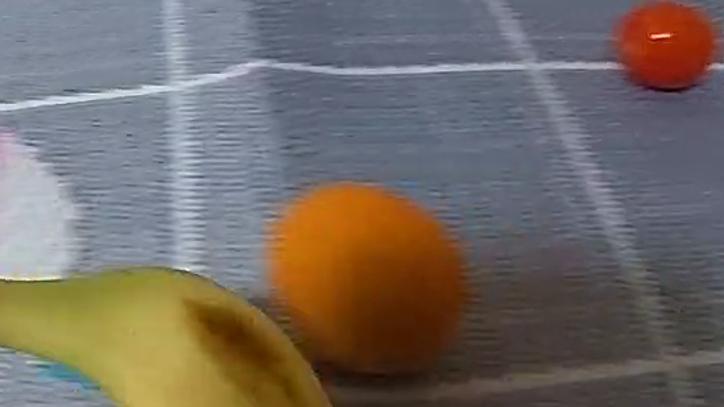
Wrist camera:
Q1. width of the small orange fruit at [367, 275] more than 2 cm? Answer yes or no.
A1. Yes

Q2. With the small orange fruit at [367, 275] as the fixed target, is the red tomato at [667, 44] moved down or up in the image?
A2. Down

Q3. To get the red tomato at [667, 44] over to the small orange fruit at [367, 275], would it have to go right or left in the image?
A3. Left

